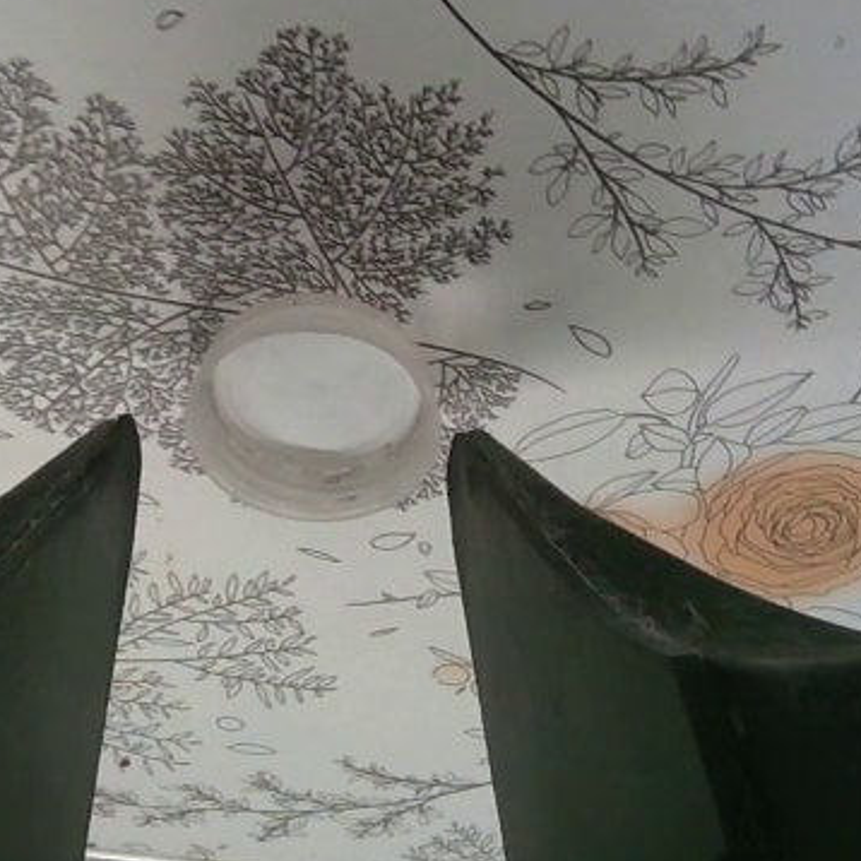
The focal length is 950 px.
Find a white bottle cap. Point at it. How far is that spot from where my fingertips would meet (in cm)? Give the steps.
Where the fingertips would meet: at (291, 445), depth ≈ 14.9 cm
White bottle cap: at (311, 407), depth ≈ 15.9 cm
Forward = object depth - fingertip depth = 15.9 - 14.9 = 1.0 cm
Right of the fingertips ≈ 0.3 cm
Down from the fingertips ≈ -0.5 cm
Straight-line distance = sqrt(forward^2 + right^2 + down^2) = sqrt(1.0^2 + 0.3^2 + (-0.5)^2) = 1.2 cm
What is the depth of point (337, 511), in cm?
17.5
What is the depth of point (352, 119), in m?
0.134
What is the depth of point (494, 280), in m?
0.147
